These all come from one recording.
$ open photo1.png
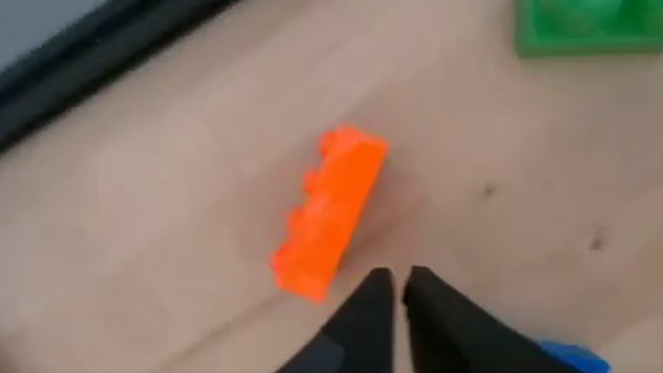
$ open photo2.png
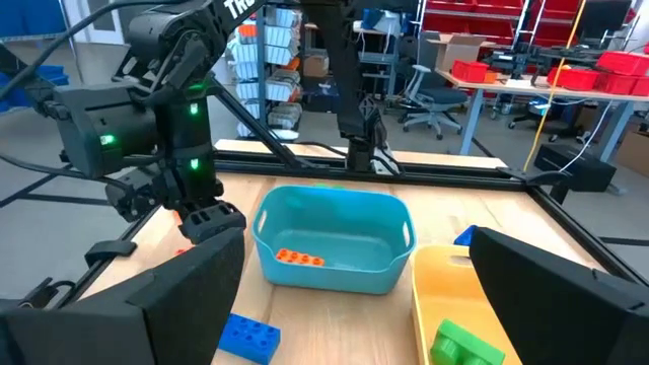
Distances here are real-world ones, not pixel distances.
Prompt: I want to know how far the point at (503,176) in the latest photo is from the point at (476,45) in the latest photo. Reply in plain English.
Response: Straight line: 2302 millimeters.

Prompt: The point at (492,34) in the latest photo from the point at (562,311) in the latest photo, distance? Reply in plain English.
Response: They're about 4605 millimeters apart.

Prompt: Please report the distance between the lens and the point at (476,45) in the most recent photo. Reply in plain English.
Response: About 2580 millimeters.

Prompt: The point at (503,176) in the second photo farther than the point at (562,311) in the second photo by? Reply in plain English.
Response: Something like 647 millimeters.

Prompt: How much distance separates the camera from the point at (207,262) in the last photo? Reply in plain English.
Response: About 79 millimeters.

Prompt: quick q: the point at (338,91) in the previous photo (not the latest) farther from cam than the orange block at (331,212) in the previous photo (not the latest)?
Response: yep

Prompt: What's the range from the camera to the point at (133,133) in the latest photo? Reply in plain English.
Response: About 281 millimeters.

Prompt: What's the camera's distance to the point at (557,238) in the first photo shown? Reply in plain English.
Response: Maybe 203 millimeters.

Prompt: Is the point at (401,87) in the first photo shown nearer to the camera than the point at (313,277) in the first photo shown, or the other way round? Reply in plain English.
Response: The point at (313,277) in the first photo shown, it seems.

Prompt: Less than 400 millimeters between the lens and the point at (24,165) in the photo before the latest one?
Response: yep

